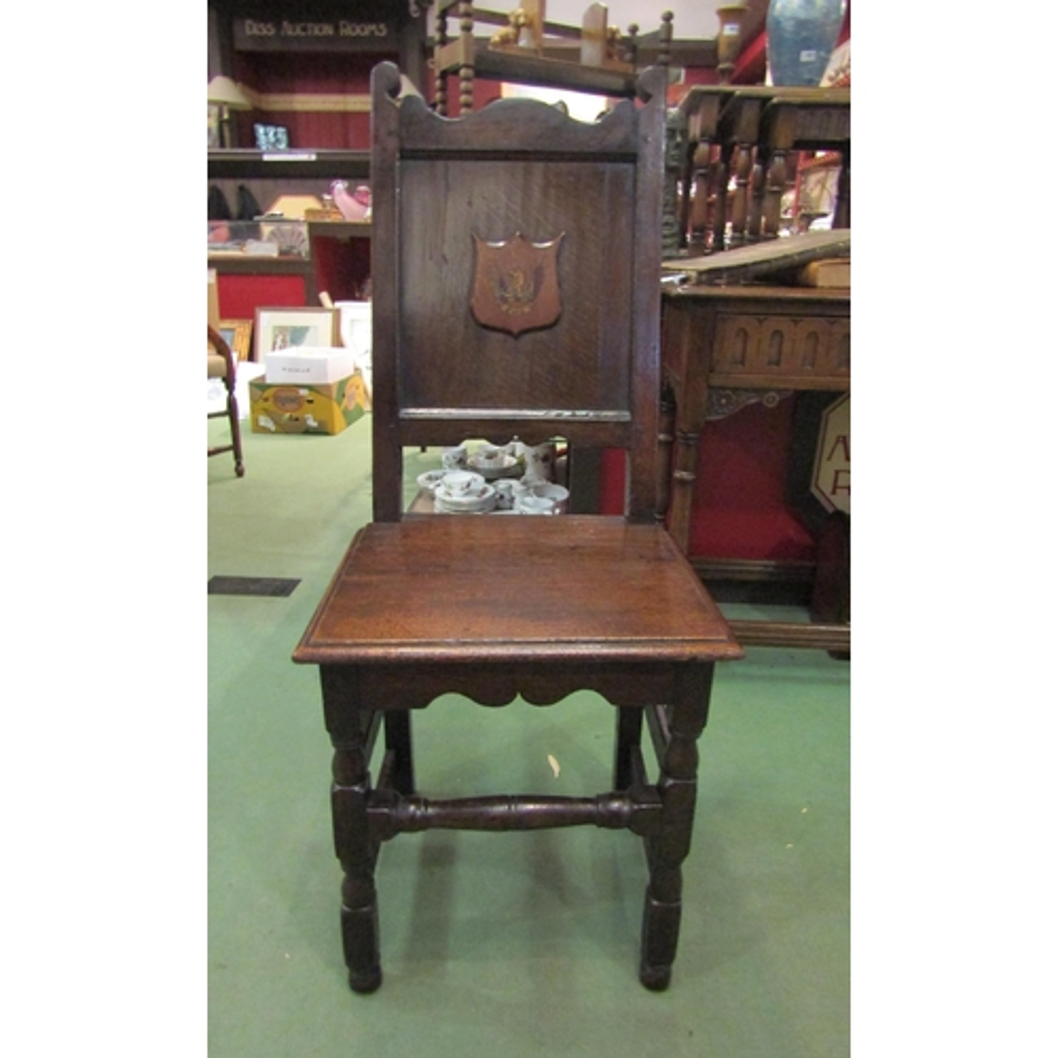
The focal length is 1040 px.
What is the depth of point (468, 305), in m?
1.33
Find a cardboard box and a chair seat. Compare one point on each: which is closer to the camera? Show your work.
Cardboard box: pixel (303, 407), depth: about 380.0 cm
Chair seat: pixel (515, 595), depth: about 111.7 cm
Compare the depths: 111.7 < 380.0
Answer: chair seat
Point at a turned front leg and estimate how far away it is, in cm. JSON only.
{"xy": [673, 836], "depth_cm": 115.7}
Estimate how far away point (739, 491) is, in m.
2.18
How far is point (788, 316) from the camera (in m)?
1.63
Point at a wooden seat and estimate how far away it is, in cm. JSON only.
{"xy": [530, 369], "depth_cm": 134.6}
